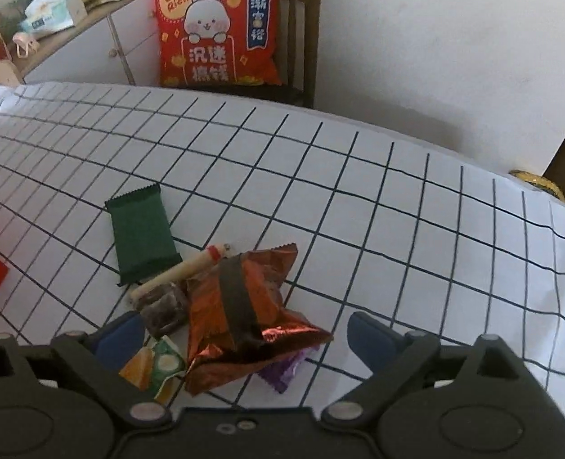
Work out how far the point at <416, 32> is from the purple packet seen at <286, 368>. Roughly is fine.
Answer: 89 centimetres
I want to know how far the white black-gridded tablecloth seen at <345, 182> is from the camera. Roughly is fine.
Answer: 29 centimetres
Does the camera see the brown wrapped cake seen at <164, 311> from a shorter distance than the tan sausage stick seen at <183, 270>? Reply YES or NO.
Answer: YES
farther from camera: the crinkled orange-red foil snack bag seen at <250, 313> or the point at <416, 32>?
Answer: the point at <416, 32>
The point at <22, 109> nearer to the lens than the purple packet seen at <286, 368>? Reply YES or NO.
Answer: NO
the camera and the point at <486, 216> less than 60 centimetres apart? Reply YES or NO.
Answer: YES
